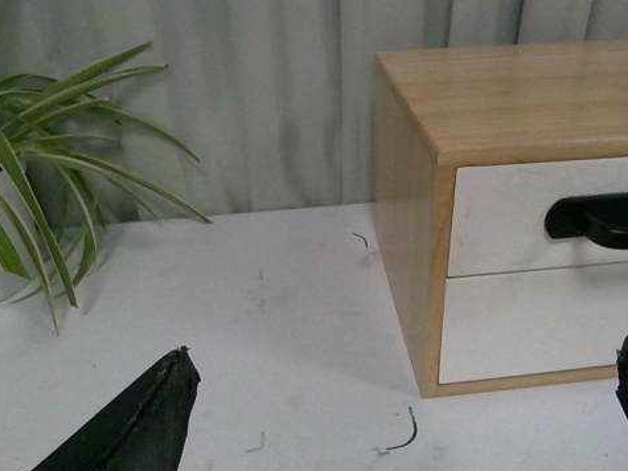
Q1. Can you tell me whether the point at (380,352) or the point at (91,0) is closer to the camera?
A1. The point at (380,352).

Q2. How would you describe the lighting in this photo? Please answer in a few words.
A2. Soft and fairly even

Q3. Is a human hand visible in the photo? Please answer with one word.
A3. No

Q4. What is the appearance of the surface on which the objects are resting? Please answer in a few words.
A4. White with dark scuff marks

